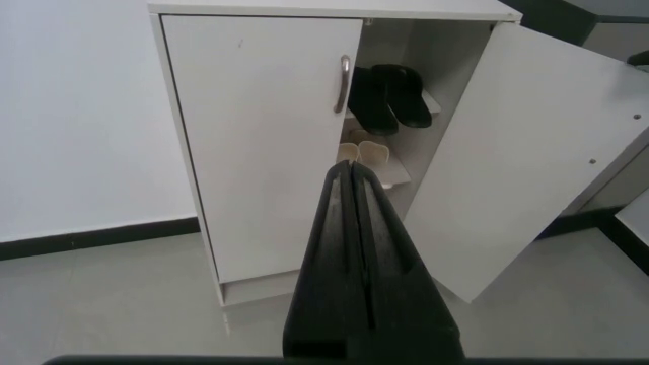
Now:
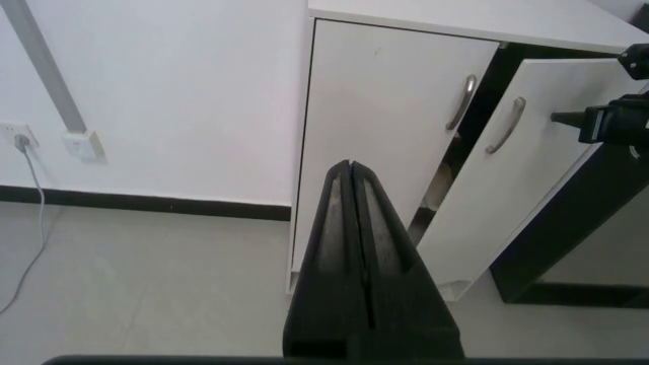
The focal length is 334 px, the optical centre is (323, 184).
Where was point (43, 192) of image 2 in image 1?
out of view
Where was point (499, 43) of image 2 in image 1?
[362, 20]
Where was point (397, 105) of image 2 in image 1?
[277, 96]
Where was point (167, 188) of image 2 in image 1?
[64, 223]
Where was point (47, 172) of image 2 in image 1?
out of view
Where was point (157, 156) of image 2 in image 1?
[40, 190]
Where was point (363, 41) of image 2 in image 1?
[221, 33]
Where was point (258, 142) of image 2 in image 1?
[157, 155]
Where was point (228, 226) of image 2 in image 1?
[147, 250]
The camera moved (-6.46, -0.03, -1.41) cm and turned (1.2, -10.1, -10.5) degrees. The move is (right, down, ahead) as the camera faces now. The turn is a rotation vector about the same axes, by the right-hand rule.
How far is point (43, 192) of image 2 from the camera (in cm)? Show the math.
Same point in image 1: out of view, so can't triangulate
Depth by eye ≈ 99.0 cm
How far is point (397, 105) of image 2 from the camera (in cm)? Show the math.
Same point in image 1: (277, 96)
Lens distortion: small
With the camera's turn undone = (277, 96) rotated by (-1.2, 10.1, 10.5) degrees = (352, 102)
Disparity in x = 352 − 397 = -45 px
Pixels from centre = 352 − 323 = 29 px
Depth = (focal length × move right − pixels from centre × move ahead) / disparity = (334 × (-6.46) − 29 × (-1.41)) / (-45) = (-2157.64 − (-40.89)) / (-45) = -2116.75 / (-45) = 47.0 cm
